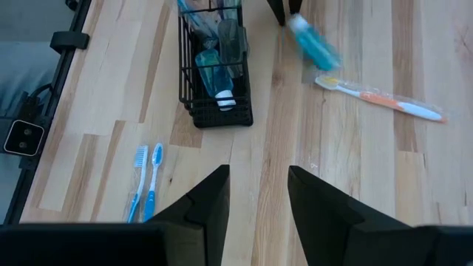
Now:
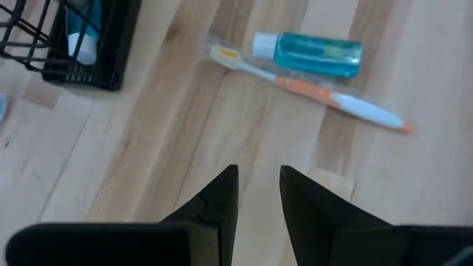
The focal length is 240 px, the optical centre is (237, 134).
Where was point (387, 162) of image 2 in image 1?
[438, 139]
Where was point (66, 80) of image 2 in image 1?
[213, 124]
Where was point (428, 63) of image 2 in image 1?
[443, 77]
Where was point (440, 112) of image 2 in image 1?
[457, 104]
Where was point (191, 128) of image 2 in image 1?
[312, 141]
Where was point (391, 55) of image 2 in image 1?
[421, 75]
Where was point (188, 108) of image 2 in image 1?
[305, 128]
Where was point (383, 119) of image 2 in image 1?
[430, 114]
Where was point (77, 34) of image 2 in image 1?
[226, 91]
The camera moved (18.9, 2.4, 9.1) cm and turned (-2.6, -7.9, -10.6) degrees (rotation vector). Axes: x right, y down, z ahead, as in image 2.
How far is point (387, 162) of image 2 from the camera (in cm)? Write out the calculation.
Same point in image 1: (438, 139)
Lens distortion: small
With the camera's turn undone = (438, 139) rotated by (2.6, 7.9, 10.6) degrees = (497, 173)
Parallax in x = 497 - 387 = 110 px
Pixels from centre = 497 - 237 = 260 px
Depth = (focal length * move right - pixels from centre * move ahead) / parallax = (240 * 18.9 - 260 * 9.1) / 110 = (4536 - 2366) / 110 = 2170 / 110 = 19.7 cm
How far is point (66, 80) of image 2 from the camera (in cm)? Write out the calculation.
Same point in image 1: (213, 124)
Lens distortion: small
With the camera's turn undone = (213, 124) rotated by (2.6, 7.9, 10.6) degrees = (249, 112)
Parallax in x = 249 - 66 = 183 px
Pixels from centre = 249 - 237 = 12 px
Depth = (focal length * move right - pixels from centre * move ahead) / parallax = (240 * 18.9 - 12 * 9.1) / 183 = (4536 - 109.2) / 183 = 4426.8 / 183 = 24.2 cm
